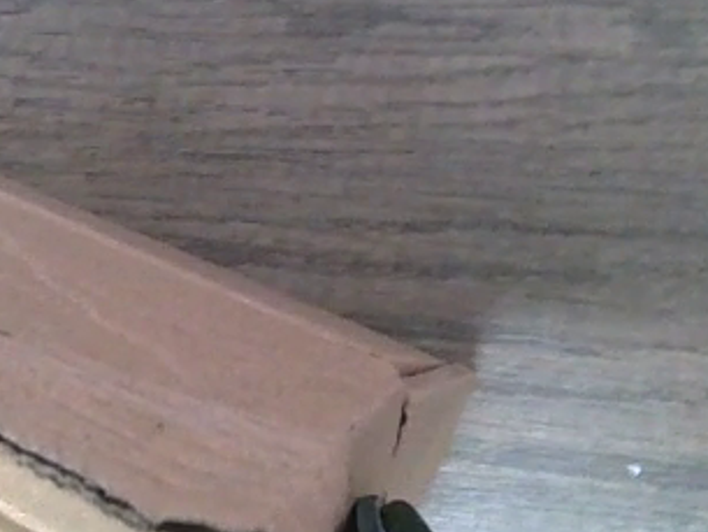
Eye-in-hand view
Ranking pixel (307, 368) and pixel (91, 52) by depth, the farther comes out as pixel (91, 52).
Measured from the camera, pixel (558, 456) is 19 centimeters away.
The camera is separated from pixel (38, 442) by 9 centimeters.
